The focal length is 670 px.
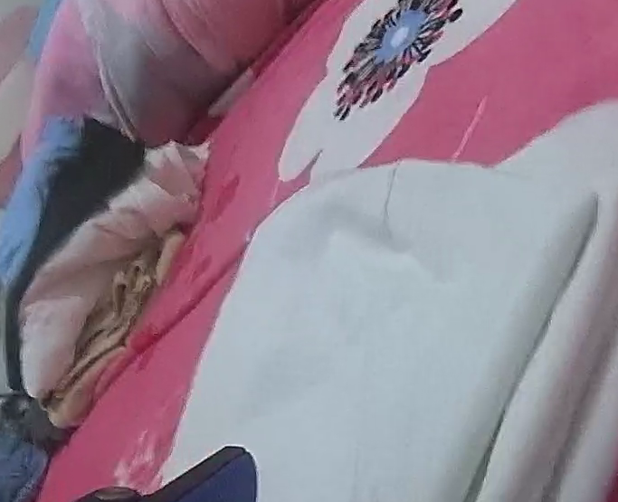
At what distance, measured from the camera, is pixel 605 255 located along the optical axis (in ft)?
0.500

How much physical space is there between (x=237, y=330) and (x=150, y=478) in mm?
159

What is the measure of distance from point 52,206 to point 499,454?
26.19 inches

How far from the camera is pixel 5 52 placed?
6.124 ft

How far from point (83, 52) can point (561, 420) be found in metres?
0.793

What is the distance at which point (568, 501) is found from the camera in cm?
12.8

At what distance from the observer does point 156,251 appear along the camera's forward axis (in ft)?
2.183

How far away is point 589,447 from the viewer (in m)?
0.133

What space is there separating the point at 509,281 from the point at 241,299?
0.605ft

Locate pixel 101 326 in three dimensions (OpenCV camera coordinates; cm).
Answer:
(-21.4, 7.3, 66.6)

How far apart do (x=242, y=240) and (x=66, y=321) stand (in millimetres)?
264

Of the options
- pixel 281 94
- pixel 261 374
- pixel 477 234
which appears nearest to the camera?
pixel 477 234

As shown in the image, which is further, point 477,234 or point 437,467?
point 477,234

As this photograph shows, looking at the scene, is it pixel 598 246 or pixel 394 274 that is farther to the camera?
pixel 394 274

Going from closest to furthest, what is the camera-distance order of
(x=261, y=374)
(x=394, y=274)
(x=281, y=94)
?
(x=394, y=274) < (x=261, y=374) < (x=281, y=94)

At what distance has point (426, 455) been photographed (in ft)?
0.493

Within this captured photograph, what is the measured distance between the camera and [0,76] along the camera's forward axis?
72.12 inches

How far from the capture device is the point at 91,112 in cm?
83.3

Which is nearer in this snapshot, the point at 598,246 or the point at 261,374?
the point at 598,246

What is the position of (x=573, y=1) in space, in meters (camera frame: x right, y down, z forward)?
(0.117, -0.119, 0.282)

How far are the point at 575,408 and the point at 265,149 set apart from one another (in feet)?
1.528

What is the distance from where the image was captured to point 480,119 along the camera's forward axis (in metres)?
0.297

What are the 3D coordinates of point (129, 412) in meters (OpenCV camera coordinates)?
(-0.152, 0.128, 0.534)
